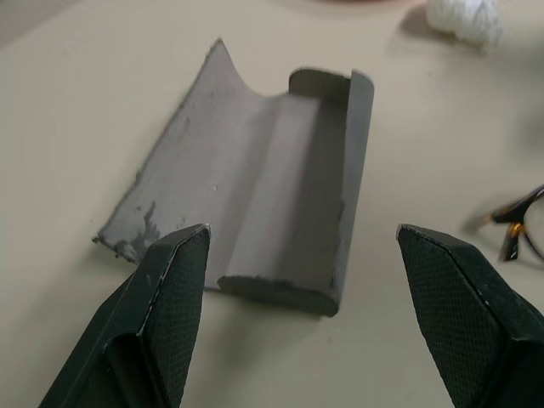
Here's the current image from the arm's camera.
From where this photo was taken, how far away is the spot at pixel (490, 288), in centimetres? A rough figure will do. 7 cm.
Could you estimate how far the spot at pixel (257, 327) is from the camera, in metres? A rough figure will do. 0.15 m.
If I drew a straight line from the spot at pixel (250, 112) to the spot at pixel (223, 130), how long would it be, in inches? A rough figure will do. 1 in.
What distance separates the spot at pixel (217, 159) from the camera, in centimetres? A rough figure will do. 22 cm.
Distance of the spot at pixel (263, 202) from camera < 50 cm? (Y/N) Y.
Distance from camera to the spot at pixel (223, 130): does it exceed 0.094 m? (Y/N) Y.
